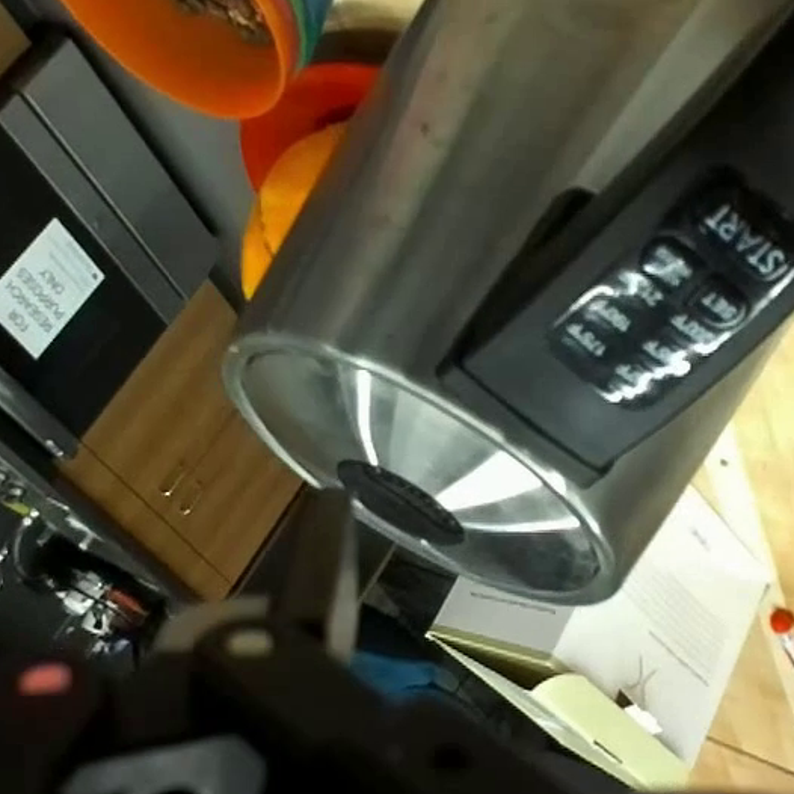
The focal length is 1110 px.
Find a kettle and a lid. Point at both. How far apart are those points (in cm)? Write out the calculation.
Kettle: at (482, 355), depth ≈ 23.2 cm
Lid: at (476, 506), depth ≈ 26.6 cm
Difference in the image plane ≈ 3.4 cm
Depth difference = 26.6 − 23.2 = 3.4 cm
Distance = √(difference in the image plane² + depth difference²) = √(3.4² + 3.4²) = 4.8 cm
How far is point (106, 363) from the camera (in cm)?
340.8
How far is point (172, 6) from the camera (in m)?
0.503
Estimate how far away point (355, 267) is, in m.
0.259
